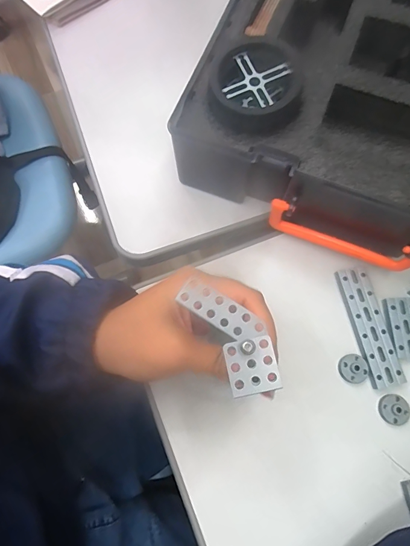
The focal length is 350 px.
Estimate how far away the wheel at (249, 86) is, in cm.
25.1
